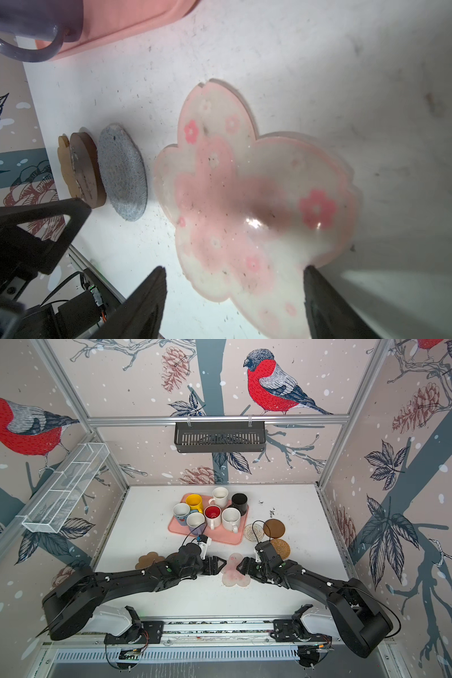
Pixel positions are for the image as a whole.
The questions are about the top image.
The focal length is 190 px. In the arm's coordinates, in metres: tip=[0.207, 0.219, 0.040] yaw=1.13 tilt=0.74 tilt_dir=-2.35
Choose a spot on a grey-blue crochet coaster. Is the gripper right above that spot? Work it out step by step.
Grey-blue crochet coaster: pixel (123, 173)
Spot straight below the gripper: (262, 247)
Offset right in the image ≈ -0.169 m
Offset up in the image ≈ 0.016 m
Image right, in the arm's axes = (cos(yaw), sin(yaw)) = (cos(1.13), sin(1.13)) = (0.427, 0.904)
Image up, in the arm's axes = (-sin(yaw), cos(yaw)) = (-0.904, 0.427)
Move = offset right × image right + offset up × image up = -0.169 × (0.427, 0.904) + 0.016 × (-0.904, 0.427) = (-0.087, -0.146) m
Target = tip + move = (0.207, 0.219) + (-0.087, -0.146) = (0.120, 0.073) m
Distance to move = √((-0.087)² + (-0.146)²) = 0.170 m
Lined up (within 0.02 m)? 0.170 ≥ 0.02, so no
